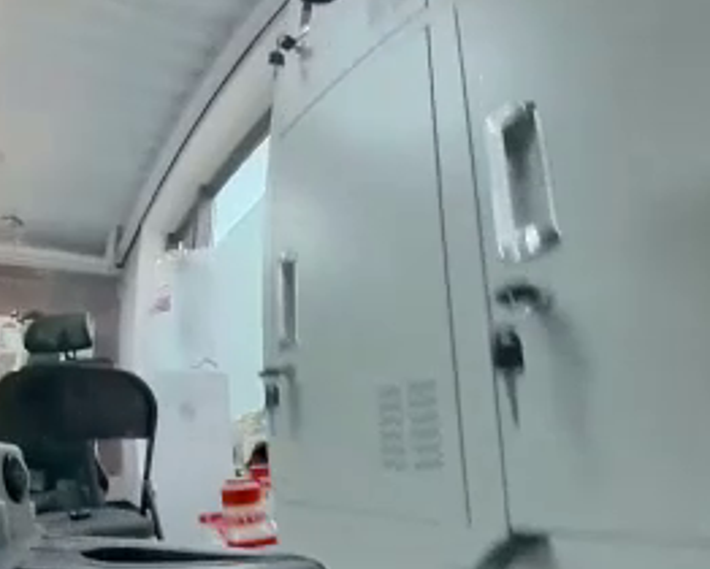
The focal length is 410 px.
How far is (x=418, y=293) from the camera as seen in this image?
301 mm

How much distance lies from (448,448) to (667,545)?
0.150m

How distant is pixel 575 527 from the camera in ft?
0.550

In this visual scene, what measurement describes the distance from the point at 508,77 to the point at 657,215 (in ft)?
0.469

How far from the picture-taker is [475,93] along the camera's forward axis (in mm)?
280

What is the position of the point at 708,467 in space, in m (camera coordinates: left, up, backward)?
(-0.155, -0.074, -0.124)

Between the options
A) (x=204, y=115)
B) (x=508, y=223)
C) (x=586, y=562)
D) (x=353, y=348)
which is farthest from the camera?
(x=204, y=115)

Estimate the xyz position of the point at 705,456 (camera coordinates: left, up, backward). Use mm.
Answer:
(-154, -69, -126)

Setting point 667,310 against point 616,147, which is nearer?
point 667,310

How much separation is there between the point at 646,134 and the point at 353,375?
27.6 cm

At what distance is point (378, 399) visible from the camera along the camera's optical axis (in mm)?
318

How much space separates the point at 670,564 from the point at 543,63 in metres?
0.302

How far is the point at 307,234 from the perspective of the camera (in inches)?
16.79

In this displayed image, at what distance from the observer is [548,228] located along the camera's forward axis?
0.733 feet

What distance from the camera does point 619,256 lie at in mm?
185

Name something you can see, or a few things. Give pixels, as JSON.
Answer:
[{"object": "office chair", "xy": [63, 410]}]

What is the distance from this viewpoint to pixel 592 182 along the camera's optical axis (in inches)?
8.17

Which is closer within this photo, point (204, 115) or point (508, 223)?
point (508, 223)
